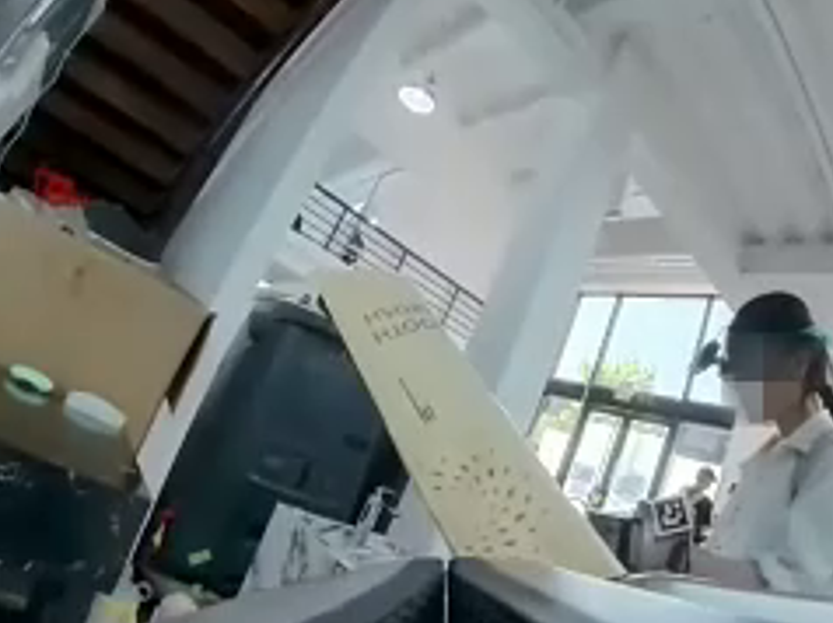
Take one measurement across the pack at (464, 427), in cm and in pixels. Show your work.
Physical size: about 3.8 cm
Opposite edges: (407, 469), (498, 403)
Apparent size = sqrt((498 - 407)^2 + (469 - 403)^2) = 112 px
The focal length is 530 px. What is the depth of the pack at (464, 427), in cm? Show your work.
Depth = focal length * physical size / apparent size = 530 * 3.8 / 112 = 18.0 cm
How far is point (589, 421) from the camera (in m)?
4.292
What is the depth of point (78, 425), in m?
0.797
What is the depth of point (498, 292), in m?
1.859
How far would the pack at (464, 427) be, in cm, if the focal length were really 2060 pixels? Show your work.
Depth = focal length * physical size / apparent size = 2060 * 3.8 / 112 = 69.9 cm
